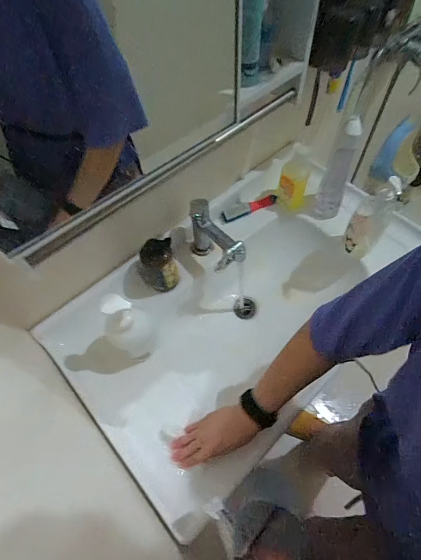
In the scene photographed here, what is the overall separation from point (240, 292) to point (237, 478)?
419mm

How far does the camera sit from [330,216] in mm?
789

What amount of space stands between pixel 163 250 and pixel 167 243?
0.051ft

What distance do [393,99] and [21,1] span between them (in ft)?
3.528

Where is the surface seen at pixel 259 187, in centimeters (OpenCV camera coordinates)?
(12.7, -24.0, 81.7)

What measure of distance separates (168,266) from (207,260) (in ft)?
0.436

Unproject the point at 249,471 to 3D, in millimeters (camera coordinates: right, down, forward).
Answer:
(66, 322, 527)

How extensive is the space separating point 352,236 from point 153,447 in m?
0.588

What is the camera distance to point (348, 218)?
0.783 meters

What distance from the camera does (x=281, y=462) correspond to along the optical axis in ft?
1.733

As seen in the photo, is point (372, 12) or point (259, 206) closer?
point (372, 12)

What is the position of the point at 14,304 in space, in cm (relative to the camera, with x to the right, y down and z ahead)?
(-36.6, 4.5, 58.7)

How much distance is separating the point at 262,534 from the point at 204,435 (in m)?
0.154

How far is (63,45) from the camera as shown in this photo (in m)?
0.631

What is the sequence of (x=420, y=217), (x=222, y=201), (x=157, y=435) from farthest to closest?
1. (x=420, y=217)
2. (x=222, y=201)
3. (x=157, y=435)

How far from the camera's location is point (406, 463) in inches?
15.99

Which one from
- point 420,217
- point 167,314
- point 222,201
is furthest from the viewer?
point 420,217

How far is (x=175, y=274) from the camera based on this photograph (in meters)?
0.683

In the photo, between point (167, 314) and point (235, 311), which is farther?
point (235, 311)

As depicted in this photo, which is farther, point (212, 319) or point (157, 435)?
point (212, 319)

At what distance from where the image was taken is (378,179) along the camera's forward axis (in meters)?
1.560

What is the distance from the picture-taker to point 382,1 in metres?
0.589

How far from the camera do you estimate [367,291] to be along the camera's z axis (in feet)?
1.239
